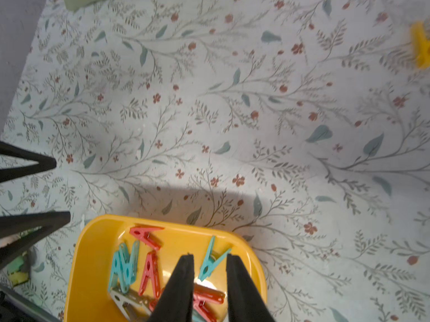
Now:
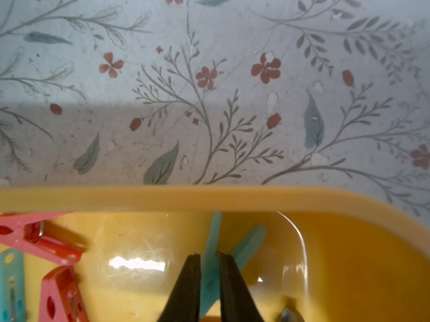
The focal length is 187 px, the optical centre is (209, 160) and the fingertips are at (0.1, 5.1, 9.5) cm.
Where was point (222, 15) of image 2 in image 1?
[222, 158]
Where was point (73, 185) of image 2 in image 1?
[160, 219]
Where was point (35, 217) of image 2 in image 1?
[147, 229]
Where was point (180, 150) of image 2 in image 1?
[201, 210]
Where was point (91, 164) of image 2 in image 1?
[167, 211]
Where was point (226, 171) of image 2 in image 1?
[219, 221]
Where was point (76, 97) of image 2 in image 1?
[166, 184]
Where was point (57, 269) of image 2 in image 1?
[151, 251]
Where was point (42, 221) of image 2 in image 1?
[149, 232]
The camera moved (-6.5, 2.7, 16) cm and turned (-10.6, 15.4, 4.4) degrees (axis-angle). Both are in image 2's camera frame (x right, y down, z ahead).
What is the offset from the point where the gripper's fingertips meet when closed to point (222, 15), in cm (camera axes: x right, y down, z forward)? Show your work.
Match in image 1: (222, 158)
Lens distortion: small, but non-square pixels can throw off triangulation
Estimated depth ≈ 11.2 cm
Right of the camera ≈ 0.8 cm
Down from the camera ≈ -8.1 cm
From the fingertips = (right, down, depth) − fingertips = (0.8, -8.1, 11.2) − (0.1, 5.1, 9.5) = (0.7, -13.2, 1.7) cm
If I closed now, would that point be between the fingertips? no
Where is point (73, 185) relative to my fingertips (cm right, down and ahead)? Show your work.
Match in image 1: (160, 219)
Lens distortion: small
Corrected for the turn = (160, 219) rotated by (10.6, -15.4, -4.4) degrees = (108, 193)
Shift in x = 108 − 73 = 35 px
Pixels from centre = 108 − 209 = -101 px
Depth = (focal length × move right − pixels from centre × move ahead) / shift = (187 × (-6.5) − (-101) × 16) / 35 = (-1215.5 − (-1616)) / 35 = 400.5 / 35 = 11.4 cm
Right of the camera = (x − centre x) × depth / focal length = (73 − 209) × 11.4 / 187 = -8.3 cm
Down from the camera = (y − centre y) × depth / focal length = (185 − 160) × 11.4 / 187 = 1.5 cm
From the fingertips = (right, down, depth) − fingertips = (-8.3, 1.5, 11.4) − (0.1, 5.1, 9.5) = (-8.4, -3.6, 1.9) cm
If I closed now, would that point be between the fingertips? no
